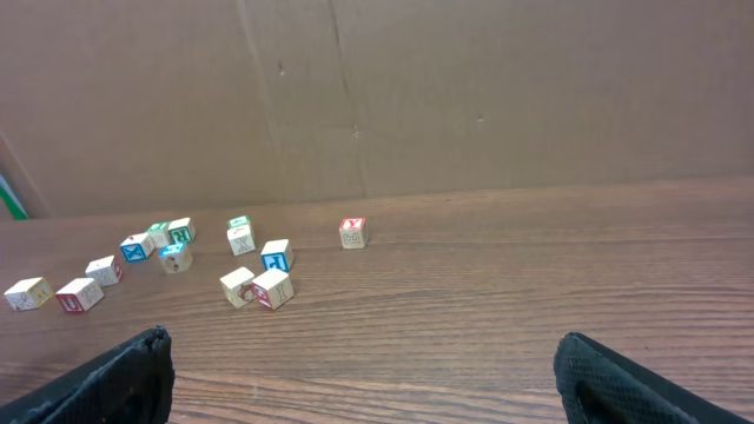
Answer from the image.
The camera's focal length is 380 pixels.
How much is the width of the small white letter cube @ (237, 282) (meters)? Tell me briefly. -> The small white letter cube @ (237, 282) is roughly 0.033 m across.
